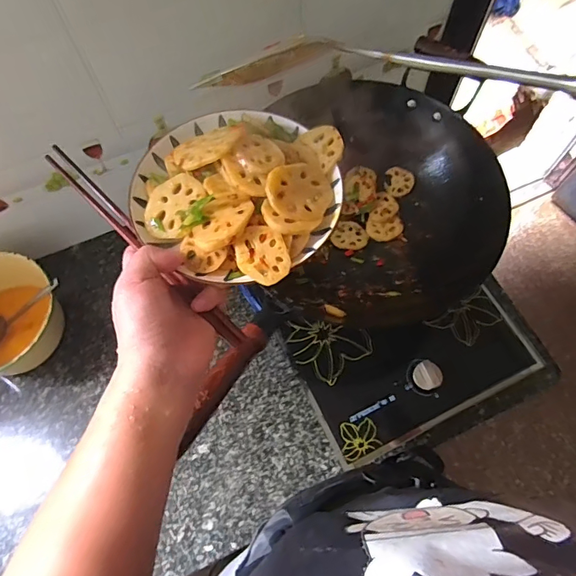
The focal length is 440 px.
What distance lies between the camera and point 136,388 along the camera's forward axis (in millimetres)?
294

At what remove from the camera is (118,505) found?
275 mm

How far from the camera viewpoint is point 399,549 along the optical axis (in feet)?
0.769

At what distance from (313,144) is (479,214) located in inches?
12.02

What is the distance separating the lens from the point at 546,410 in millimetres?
1347

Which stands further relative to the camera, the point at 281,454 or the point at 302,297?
the point at 281,454

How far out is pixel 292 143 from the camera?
0.392 meters

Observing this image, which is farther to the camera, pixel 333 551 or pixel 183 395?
pixel 183 395

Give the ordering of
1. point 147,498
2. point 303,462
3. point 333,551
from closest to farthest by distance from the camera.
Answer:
point 333,551
point 147,498
point 303,462

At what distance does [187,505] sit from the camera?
0.620m

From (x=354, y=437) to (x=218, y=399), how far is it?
0.254m

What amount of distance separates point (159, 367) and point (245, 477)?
406 mm

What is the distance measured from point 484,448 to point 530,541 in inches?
48.21

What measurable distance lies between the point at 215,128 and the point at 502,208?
1.232ft

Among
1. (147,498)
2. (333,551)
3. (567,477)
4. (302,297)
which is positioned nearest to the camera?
(333,551)

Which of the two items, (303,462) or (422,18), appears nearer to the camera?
(303,462)

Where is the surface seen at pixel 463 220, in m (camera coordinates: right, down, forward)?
(0.241, -0.093, 0.599)

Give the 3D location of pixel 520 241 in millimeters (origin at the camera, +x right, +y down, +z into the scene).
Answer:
(841, -170, 1575)

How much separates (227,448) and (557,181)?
5.319 ft

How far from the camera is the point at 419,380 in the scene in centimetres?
59.6

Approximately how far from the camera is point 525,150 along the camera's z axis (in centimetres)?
176.5

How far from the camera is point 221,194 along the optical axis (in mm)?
346

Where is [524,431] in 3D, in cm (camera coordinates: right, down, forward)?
(71.3, 43.4, 131.6)
